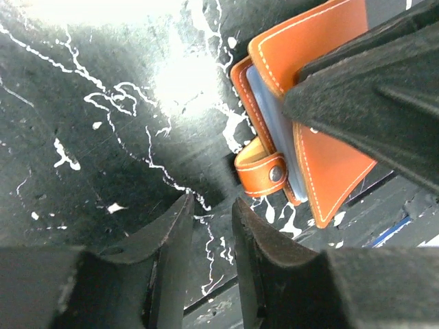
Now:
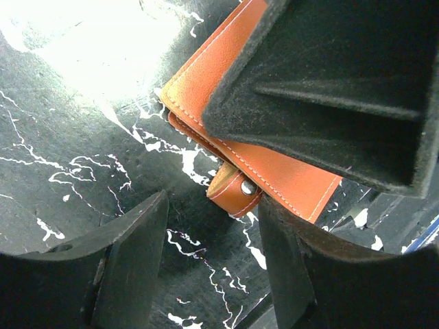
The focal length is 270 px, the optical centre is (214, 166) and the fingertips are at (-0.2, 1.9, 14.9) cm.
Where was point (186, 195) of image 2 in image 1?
[216, 159]
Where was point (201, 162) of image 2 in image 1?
[242, 129]
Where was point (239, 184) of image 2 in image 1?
[269, 167]
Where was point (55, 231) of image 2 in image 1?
[71, 159]
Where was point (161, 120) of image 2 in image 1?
[223, 73]
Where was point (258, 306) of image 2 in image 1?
[234, 279]
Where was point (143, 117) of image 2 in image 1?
[208, 63]
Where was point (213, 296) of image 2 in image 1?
[203, 262]
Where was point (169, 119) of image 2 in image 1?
[232, 76]
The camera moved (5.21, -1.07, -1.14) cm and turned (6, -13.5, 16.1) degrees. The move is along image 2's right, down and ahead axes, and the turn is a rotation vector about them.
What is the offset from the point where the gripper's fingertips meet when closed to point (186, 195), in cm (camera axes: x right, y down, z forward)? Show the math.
Match in image 1: (216, 159)
Lens distortion: small
Without the rotation = (216, 159) rotated by (-6, 13.5, -16.1) degrees = (282, 178)
Parallax in x = 282 - 186 = 96 px
Pixels from centre = 282 - 214 = 68 px
Depth = (focal length × move right - pixels from centre × move ahead) / parallax = (270 × 5.21 - 68 × (-1.14)) / 96 = (1406.7 - (-77.52)) / 96 = 1484.22 / 96 = 15.5 cm
Right of the camera = (x - centre x) × depth / focal length = (186 - 214) × 15.5 / 270 = -1.6 cm
Down from the camera = (y - centre y) × depth / focal length = (195 - 166) × 15.5 / 270 = 1.7 cm
From the fingertips = (right, down, depth) - fingertips = (-1.6, 1.7, 15.5) - (-0.2, 1.9, 14.9) = (-1.4, -0.2, 0.6) cm
Between the fingers? maybe
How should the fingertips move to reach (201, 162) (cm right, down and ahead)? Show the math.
Match in image 1: (242, 129)
Lens distortion: small
Without the rotation = (242, 129) rotated by (-6, 13.5, -16.1) degrees = (300, 140)
Parallax in x = 300 - 201 = 99 px
Pixels from centre = 300 - 214 = 86 px
Depth = (focal length × move right - pixels from centre × move ahead) / parallax = (270 × 5.21 - 86 × (-1.14)) / 99 = (1406.7 - (-98.04)) / 99 = 1504.74 / 99 = 15.2 cm
Right of the camera = (x - centre x) × depth / focal length = (201 - 214) × 15.2 / 270 = -0.7 cm
Down from the camera = (y - centre y) × depth / focal length = (162 - 166) × 15.2 / 270 = -0.2 cm
From the fingertips = (right, down, depth) - fingertips = (-0.7, -0.2, 15.2) - (-0.2, 1.9, 14.9) = (-0.5, -2.1, 0.3) cm
Between the fingers? no
